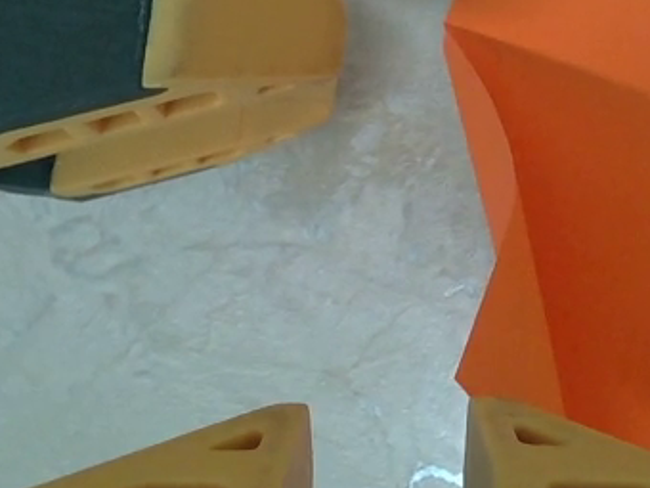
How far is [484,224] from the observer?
16.2 cm

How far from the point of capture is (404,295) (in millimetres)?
175

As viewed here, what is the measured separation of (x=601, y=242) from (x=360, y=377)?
6.8 cm

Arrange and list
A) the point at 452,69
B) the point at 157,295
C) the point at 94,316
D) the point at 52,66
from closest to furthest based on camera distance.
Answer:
the point at 52,66, the point at 452,69, the point at 157,295, the point at 94,316

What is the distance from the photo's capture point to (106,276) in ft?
0.815

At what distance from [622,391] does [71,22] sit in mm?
115

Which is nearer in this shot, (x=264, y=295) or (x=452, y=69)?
(x=452, y=69)

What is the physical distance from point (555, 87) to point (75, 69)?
9.3 centimetres

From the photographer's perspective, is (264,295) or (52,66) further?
(264,295)

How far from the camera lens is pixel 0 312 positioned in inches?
11.40

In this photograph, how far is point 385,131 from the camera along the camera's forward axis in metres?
0.178

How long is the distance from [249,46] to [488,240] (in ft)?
0.236

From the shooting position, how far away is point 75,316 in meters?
0.259

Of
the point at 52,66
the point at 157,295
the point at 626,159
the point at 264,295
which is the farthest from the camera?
the point at 157,295

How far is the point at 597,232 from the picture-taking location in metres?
0.144

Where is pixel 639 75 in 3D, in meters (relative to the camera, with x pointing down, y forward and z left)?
(-0.032, 0.138, -0.060)

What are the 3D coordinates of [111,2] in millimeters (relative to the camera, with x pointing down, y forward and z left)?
(-34, 106, 30)

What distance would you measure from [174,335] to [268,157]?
62 mm

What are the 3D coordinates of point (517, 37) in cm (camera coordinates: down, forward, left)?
(-4.4, 15.5, -4.1)

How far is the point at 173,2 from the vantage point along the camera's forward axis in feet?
0.350

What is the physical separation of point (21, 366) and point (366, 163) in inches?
6.45

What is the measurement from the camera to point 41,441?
0.891 ft

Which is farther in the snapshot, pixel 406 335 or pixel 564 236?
pixel 406 335
